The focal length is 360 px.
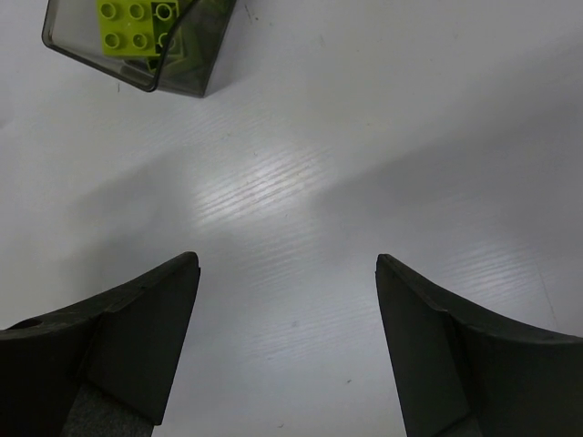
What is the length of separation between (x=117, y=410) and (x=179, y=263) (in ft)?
0.172

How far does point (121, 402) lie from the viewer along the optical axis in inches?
3.43

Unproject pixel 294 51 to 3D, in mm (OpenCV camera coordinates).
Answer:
(-3, -111, 241)

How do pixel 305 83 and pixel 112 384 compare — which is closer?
pixel 112 384

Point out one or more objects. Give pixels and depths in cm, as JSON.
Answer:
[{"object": "dark box", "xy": [182, 77], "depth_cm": 22.6}]

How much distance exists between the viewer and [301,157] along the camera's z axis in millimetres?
253

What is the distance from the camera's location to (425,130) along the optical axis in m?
0.233

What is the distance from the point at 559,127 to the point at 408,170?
0.092 metres

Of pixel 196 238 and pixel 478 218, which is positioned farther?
pixel 196 238

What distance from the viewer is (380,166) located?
243 millimetres

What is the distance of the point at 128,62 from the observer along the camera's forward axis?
223 millimetres

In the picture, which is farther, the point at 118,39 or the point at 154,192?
the point at 154,192

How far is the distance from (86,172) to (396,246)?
254 mm

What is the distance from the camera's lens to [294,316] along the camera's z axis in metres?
0.277

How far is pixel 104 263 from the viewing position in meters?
0.307

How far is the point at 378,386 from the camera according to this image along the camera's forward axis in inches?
10.77

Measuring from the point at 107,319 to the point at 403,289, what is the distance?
0.081 metres

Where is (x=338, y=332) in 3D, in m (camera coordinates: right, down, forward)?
(0.030, 0.089, 0.272)
